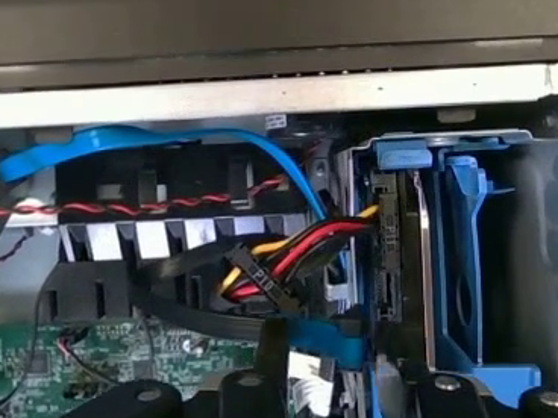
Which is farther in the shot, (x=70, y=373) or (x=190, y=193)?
(x=70, y=373)

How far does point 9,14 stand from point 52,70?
0.02 m

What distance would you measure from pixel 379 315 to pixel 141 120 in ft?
0.33

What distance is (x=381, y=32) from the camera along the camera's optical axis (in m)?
0.17

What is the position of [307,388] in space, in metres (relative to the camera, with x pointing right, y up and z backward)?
(0.013, -0.082, -0.276)

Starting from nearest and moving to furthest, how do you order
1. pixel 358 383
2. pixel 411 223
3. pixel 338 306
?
pixel 411 223
pixel 358 383
pixel 338 306

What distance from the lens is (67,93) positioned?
17.8 cm

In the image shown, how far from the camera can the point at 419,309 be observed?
199 mm

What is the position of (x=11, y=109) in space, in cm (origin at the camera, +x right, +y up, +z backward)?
(-8.1, 3.0, -17.9)

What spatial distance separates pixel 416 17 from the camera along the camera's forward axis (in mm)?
172

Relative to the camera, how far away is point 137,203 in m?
0.25

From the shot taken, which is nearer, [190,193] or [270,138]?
[270,138]

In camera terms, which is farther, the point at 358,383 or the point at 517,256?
the point at 517,256

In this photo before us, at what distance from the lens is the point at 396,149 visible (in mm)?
192

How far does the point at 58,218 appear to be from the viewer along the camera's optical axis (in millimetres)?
251

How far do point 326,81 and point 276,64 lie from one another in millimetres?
16

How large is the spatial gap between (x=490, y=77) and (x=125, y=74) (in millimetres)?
109

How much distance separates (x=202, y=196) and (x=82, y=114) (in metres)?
0.07

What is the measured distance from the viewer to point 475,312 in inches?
8.63

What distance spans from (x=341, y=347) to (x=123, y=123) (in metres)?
0.09

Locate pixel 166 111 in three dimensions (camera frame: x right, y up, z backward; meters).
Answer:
(-0.034, 0.029, -0.178)

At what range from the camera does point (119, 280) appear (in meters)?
0.26

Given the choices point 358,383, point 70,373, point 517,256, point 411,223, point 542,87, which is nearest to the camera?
point 542,87
